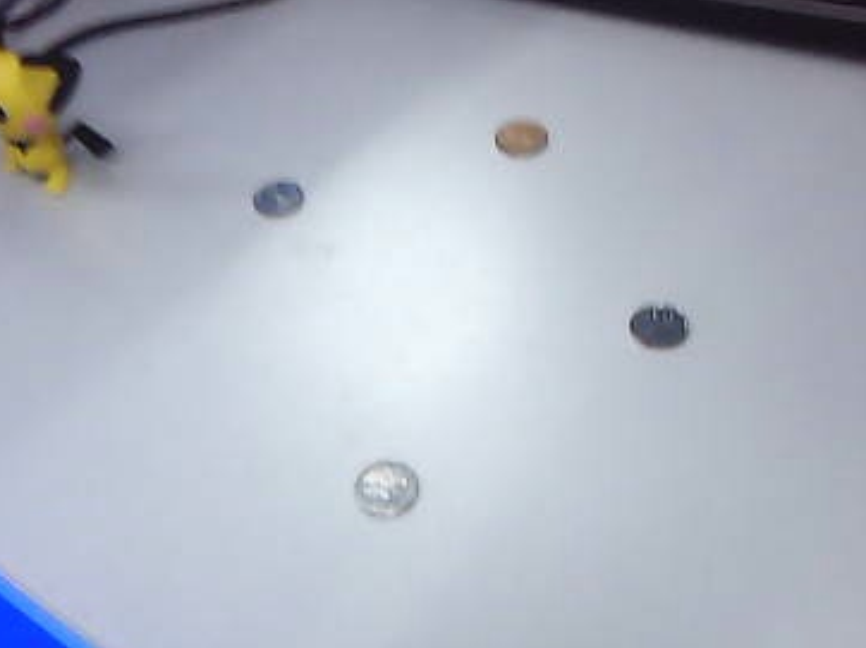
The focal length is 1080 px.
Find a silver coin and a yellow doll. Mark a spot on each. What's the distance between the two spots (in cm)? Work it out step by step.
Silver coin: pixel (388, 484), depth: about 31.8 cm
Yellow doll: pixel (15, 92), depth: about 38.7 cm
Gap across the image: about 19.1 cm
Depth gap = 38.7 - 31.8 = 6.9 cm
Total distance = sqrt(gap across the image^2 + depth gap^2) = sqrt(19.1^2 + 6.9^2) = 20.3 cm
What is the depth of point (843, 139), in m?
0.399
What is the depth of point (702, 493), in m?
0.308
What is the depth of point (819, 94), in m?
0.418
